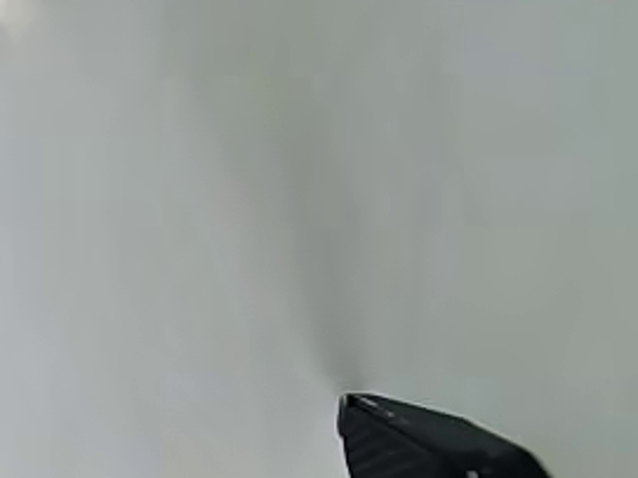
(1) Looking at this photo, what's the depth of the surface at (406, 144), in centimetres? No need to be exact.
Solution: It's about 11 cm away.
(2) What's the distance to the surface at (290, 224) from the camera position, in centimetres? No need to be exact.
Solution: Its depth is about 11 cm.
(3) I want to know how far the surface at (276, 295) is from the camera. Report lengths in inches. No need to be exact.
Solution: Roughly 4 in.
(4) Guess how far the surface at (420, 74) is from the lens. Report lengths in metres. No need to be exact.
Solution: 0.11 m or so.
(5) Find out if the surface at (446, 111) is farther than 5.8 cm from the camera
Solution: yes
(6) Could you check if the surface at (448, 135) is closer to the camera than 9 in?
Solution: yes
